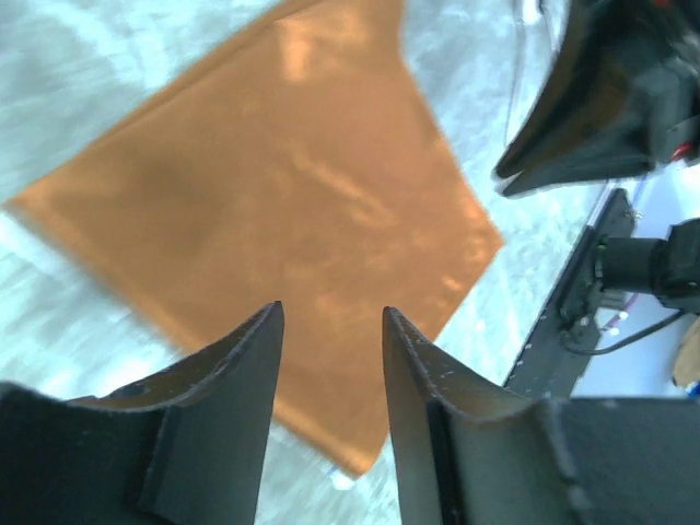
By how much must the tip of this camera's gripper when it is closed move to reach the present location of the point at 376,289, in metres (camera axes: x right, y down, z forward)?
(0.026, 0.000, 0.160)

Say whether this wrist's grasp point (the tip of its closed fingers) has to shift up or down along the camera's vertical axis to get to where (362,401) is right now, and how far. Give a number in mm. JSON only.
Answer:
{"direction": "down", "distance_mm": 81}

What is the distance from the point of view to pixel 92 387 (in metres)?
0.208

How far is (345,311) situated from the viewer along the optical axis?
294 millimetres

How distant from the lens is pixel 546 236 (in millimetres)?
444

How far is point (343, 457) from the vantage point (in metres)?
0.293

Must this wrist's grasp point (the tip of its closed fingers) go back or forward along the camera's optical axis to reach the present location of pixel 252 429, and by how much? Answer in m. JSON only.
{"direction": "back", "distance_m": 0.051}

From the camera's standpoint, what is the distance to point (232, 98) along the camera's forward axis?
0.239 metres

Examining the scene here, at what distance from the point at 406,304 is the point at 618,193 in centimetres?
36.6

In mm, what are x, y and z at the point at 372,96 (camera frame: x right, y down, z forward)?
(17, -117, 296)

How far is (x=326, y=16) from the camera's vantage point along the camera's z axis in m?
0.271

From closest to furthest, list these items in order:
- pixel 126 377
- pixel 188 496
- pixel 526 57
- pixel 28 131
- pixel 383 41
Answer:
pixel 188 496, pixel 28 131, pixel 126 377, pixel 383 41, pixel 526 57

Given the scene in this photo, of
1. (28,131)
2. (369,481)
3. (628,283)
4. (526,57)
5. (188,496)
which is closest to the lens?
(188,496)

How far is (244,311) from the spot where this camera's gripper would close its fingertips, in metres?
0.114

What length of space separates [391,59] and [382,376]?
23.0 centimetres

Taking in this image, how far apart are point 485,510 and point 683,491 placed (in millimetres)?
20

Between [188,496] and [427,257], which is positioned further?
[427,257]

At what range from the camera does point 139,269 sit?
21.5 cm

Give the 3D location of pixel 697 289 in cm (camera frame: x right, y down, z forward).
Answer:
(32.7, 2.3, 39.7)

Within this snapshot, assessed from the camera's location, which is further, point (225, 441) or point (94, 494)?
point (225, 441)

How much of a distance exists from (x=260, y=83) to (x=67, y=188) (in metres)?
0.118

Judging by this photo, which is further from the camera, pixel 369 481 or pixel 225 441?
pixel 369 481

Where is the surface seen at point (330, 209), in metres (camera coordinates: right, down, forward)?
(-0.012, -0.037, 0.282)

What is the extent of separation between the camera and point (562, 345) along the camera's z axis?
469 mm

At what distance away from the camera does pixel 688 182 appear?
67.8 cm

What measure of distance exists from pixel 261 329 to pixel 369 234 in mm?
194

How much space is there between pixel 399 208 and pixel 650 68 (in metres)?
0.182
